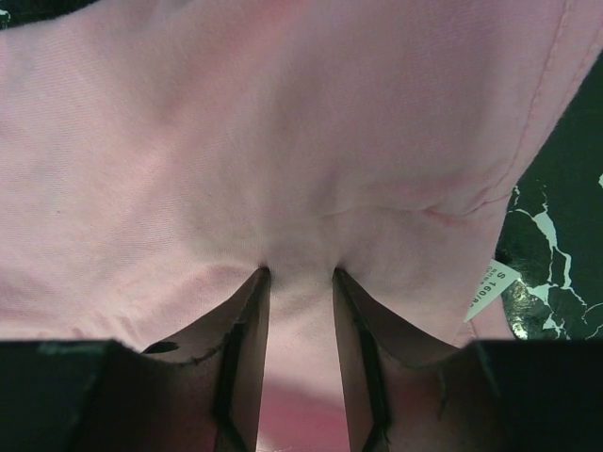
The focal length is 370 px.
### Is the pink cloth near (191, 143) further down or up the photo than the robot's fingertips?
up

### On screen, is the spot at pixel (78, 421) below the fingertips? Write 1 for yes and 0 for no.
1

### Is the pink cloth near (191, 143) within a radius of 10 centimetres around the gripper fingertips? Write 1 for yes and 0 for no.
1

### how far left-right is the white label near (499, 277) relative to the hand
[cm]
right: 7.7 centimetres

